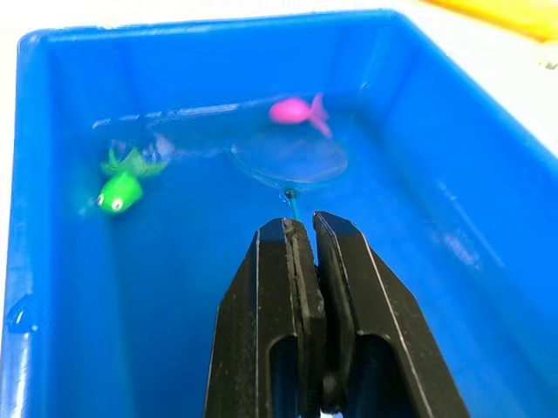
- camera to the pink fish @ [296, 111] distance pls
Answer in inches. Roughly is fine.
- 9 inches.
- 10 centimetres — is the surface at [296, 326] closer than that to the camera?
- Yes.
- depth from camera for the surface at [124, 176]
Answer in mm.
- 171 millimetres.
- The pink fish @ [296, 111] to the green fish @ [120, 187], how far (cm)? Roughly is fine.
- 11 centimetres.
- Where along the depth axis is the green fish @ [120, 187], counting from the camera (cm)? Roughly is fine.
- 17 centimetres.
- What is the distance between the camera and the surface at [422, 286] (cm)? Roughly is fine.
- 17 centimetres.
